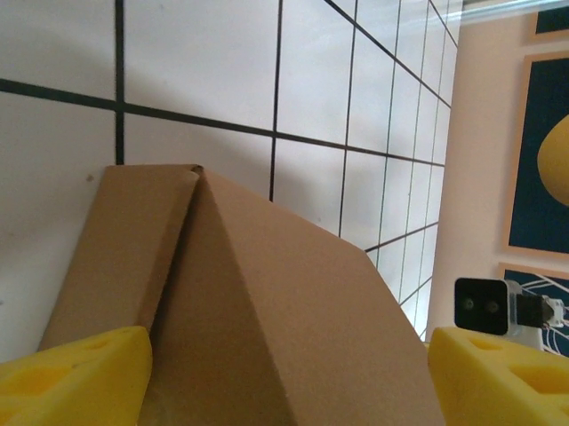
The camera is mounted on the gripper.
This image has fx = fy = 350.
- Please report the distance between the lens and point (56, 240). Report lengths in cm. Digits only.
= 12.4
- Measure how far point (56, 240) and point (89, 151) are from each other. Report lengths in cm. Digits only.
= 3.4
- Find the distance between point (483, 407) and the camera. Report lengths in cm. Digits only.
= 6.9
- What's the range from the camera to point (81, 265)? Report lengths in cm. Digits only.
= 12.3
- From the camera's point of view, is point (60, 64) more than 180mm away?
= no
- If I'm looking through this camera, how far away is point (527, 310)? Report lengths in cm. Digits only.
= 25.3
